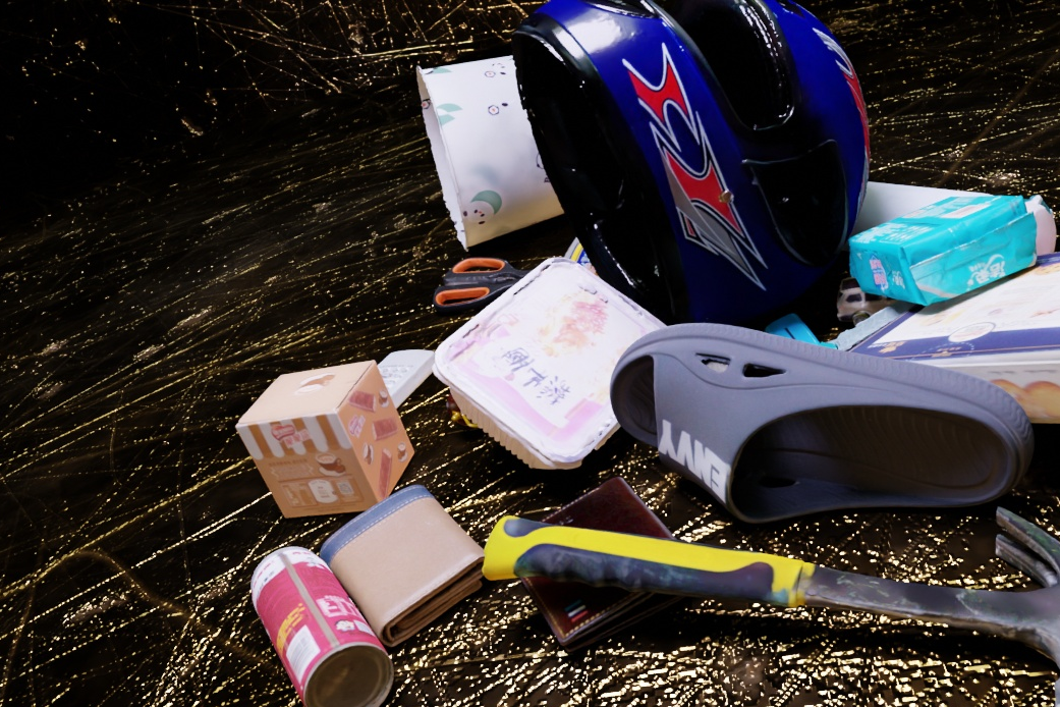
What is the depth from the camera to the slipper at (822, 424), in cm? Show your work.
Edges: (611, 395), (1022, 477)
Physical size parallel to the image plane ~ 25.5 cm
Apparent size = sqrt((1022 - 611)**2 + (477 - 395)**2) = 419 px
Focal length ~ 930 px
Distance from the camera = focal length * physical size / apparent size = 930 * 25.5 / 419 = 56.6 cm
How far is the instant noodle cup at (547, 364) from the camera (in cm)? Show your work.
Edges: (606, 282), (491, 437)
Physical size parallel to the image plane ~ 15.0 cm
Apparent size = sqrt((606 - 491)**2 + (437 - 282)**2) = 193 px
Distance from the camera = focal length * physical size / apparent size = 930 * 15.0 / 193 = 72.3 cm
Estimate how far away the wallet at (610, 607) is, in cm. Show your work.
Edges: (539, 610), (671, 532)
Physical size parallel to the image plane ~ 9.6 cm
Apparent size = sqrt((671 - 539)**2 + (610 - 532)**2) = 153 px
Distance from the camera = focal length * physical size / apparent size = 930 * 9.6 / 153 = 58.4 cm
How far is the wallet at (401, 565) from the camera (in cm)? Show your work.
Edges: (352, 600), (457, 524)
Physical size parallel to the image plane ~ 8.8 cm
Apparent size = sqrt((457 - 352)**2 + (600 - 524)**2) = 130 px
Distance from the camera = focal length * physical size / apparent size = 930 * 8.8 / 130 = 63.0 cm
